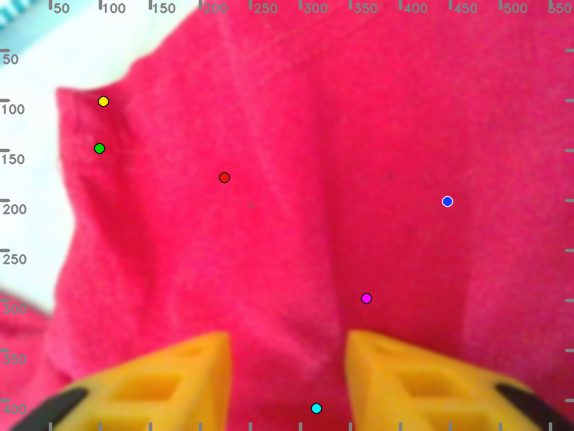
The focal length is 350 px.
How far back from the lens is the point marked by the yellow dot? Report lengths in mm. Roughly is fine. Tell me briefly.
122 millimetres or so.
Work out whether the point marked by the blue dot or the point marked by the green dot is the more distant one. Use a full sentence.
The point marked by the green dot lies farther out.
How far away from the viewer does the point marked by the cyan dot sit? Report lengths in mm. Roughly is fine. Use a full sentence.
The point marked by the cyan dot sits about 104 millimetres away.
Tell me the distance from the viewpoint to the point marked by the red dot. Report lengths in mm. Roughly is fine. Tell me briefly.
113 millimetres.
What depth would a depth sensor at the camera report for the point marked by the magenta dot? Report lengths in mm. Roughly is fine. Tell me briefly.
I'd estimate 95 millimetres.
